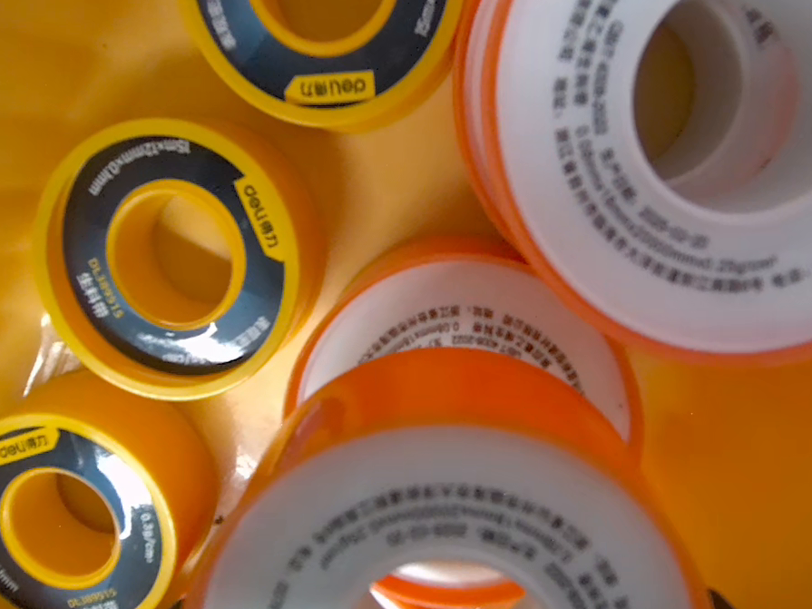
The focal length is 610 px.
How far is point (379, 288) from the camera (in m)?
0.12
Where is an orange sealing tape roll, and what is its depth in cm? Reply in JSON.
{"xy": [174, 235], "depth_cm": 14.2}
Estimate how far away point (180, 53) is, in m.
0.14
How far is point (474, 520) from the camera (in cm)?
8.6
